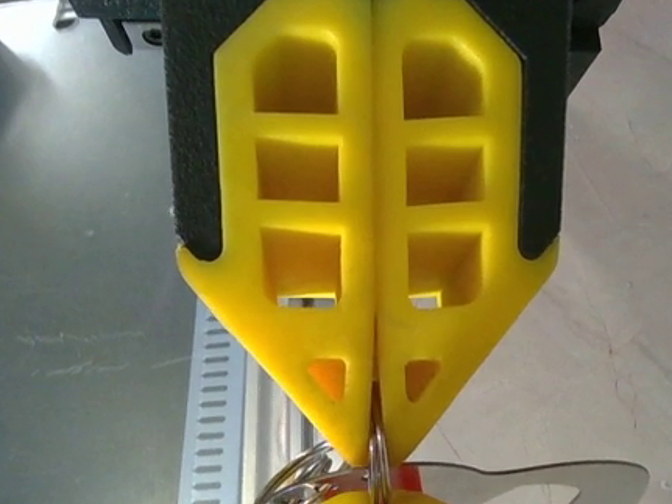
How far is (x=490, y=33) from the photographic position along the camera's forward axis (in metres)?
0.079

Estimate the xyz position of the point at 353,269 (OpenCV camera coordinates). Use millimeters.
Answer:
(2, 2, 79)

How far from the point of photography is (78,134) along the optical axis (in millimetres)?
575

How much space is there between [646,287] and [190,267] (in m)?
0.407

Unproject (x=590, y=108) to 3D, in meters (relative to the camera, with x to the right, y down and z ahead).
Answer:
(0.210, -0.118, 0.503)

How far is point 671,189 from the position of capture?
1.474ft

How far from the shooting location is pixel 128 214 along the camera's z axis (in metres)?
0.516

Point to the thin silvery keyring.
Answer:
(378, 457)

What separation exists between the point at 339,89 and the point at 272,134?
0.033 feet

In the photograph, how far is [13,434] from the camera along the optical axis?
16.76 inches

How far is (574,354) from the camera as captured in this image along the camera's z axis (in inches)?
15.49

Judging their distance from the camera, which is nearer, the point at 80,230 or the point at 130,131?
the point at 80,230

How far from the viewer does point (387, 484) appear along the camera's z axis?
8.2cm

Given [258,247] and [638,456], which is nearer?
[258,247]

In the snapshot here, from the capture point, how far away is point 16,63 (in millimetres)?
644

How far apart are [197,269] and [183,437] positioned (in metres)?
0.359

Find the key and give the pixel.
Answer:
[409,478]

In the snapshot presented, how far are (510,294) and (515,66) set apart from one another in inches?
1.15

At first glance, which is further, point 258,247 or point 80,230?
point 80,230
